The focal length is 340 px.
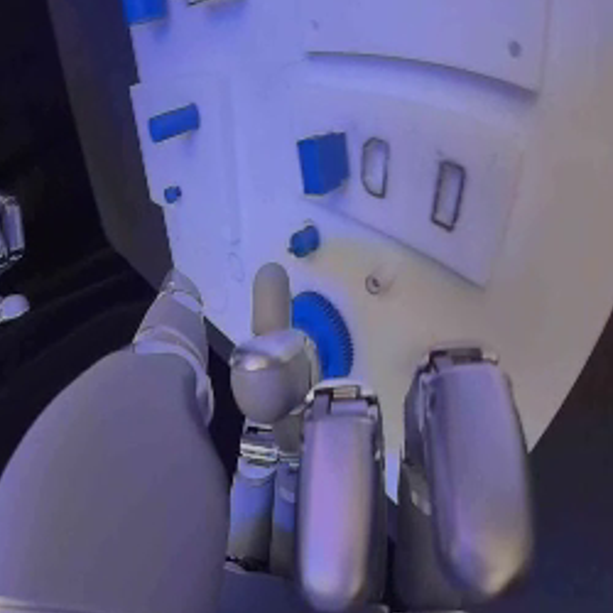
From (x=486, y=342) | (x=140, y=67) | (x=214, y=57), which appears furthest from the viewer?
(x=140, y=67)

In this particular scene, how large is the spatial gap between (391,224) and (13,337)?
0.972 meters

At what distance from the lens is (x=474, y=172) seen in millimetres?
132

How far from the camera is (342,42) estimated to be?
5.72 inches

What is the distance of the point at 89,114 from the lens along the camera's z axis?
371 mm

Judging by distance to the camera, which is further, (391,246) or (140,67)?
(140,67)

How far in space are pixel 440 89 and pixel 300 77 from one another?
0.248ft

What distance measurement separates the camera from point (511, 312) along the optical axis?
0.144 meters

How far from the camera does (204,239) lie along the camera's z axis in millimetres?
287

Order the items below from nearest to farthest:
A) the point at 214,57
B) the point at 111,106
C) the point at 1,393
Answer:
the point at 214,57, the point at 111,106, the point at 1,393

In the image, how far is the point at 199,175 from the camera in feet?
0.819

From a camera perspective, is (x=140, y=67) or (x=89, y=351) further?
(x=89, y=351)

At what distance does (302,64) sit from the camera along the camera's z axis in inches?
6.69

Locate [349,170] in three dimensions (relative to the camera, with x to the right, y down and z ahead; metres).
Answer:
(0.023, -0.055, 0.171)

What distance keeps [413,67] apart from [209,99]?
0.444 feet

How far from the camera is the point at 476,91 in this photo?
0.124m

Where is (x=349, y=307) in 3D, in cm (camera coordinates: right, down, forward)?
(2.7, 0.0, 21.8)

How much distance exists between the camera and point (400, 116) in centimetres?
14.4

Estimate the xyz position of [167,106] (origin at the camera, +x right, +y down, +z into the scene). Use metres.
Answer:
(-0.101, -0.132, 0.240)

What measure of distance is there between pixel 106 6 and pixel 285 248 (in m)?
0.280

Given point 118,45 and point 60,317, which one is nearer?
point 118,45

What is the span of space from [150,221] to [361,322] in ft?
0.926

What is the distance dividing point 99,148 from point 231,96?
30.3 centimetres
